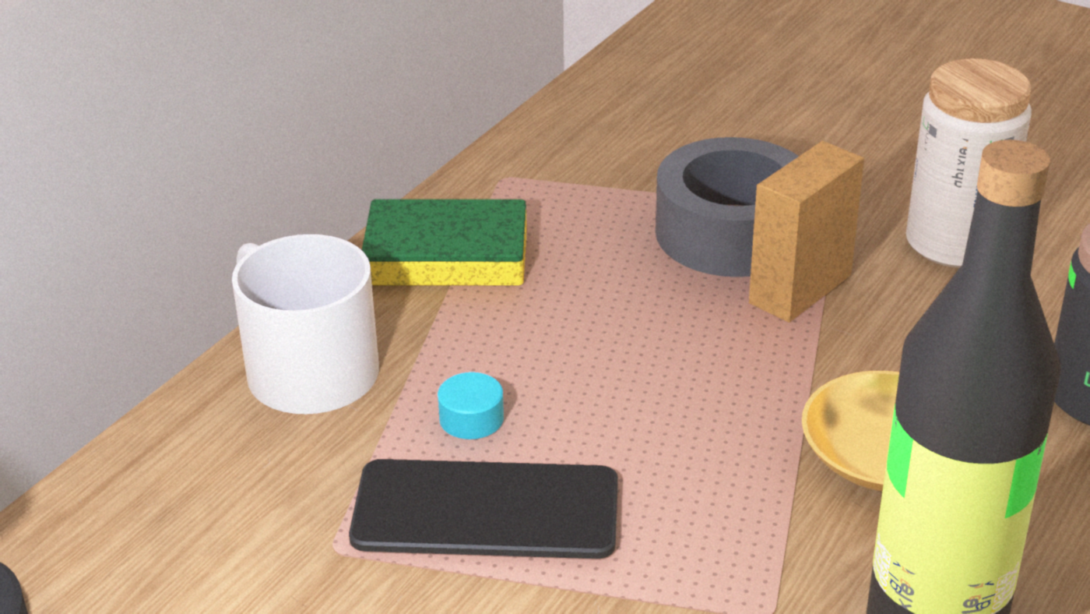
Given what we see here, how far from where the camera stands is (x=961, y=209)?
3.906ft

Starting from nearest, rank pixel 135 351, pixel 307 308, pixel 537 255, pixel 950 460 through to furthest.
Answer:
pixel 950 460, pixel 307 308, pixel 537 255, pixel 135 351

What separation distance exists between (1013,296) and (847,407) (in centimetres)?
29.3

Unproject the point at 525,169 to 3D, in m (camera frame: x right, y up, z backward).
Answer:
(-0.016, 0.108, -1.341)

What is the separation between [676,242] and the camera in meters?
1.226

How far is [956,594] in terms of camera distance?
0.886m

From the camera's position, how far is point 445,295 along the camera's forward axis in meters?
1.207

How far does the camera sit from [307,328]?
1065 mm

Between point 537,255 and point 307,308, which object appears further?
point 537,255

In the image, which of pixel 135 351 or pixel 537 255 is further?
pixel 135 351

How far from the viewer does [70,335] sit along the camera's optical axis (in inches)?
54.18

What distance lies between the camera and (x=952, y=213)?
3.920ft

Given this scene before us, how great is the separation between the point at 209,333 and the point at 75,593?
57.2 cm

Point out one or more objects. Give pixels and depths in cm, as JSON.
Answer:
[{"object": "cylinder", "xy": [470, 405], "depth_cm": 107.2}, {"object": "phone", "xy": [486, 509], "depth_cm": 101.7}]

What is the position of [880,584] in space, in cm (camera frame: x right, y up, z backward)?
(18.0, -14.9, -92.0)

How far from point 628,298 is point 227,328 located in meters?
0.495

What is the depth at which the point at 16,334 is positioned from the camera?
4.342ft

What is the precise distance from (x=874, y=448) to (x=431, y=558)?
285mm
